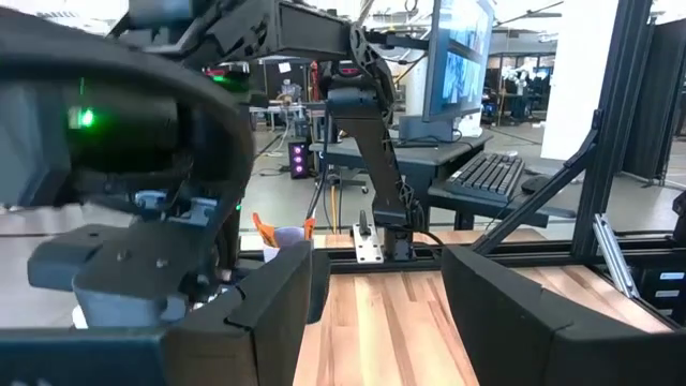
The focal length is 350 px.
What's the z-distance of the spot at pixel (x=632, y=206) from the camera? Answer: 3052 mm
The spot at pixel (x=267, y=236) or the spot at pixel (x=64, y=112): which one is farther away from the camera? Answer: the spot at pixel (x=267, y=236)
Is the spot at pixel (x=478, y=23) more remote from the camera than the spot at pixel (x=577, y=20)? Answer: no
